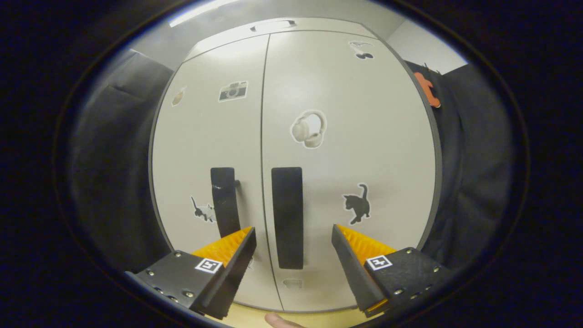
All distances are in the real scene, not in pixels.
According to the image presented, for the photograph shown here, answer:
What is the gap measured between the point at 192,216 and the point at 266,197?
0.483 feet

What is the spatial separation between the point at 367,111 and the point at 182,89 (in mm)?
341

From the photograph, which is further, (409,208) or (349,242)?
(409,208)

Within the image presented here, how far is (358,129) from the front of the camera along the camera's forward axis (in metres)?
0.162

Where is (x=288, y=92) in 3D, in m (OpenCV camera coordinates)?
(-0.006, -0.114, 0.171)

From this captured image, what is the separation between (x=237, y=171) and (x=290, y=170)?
0.273 feet

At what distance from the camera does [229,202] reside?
14.3cm

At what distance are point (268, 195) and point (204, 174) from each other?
104 millimetres

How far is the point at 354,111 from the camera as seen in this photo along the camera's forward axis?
16.2 centimetres

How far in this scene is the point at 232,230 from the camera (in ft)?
0.476

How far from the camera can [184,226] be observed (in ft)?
0.648

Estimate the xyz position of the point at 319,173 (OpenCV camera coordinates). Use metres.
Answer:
(0.032, 0.008, 0.169)

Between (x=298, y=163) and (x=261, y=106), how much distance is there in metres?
0.100

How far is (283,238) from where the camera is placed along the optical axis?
141mm

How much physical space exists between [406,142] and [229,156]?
0.797ft

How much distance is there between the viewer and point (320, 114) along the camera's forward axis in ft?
0.549

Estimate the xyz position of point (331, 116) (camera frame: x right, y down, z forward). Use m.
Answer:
(0.049, -0.072, 0.166)

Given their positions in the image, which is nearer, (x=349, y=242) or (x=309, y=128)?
(x=349, y=242)

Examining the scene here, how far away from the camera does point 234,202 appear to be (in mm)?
143

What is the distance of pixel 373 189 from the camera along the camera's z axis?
16.1 cm
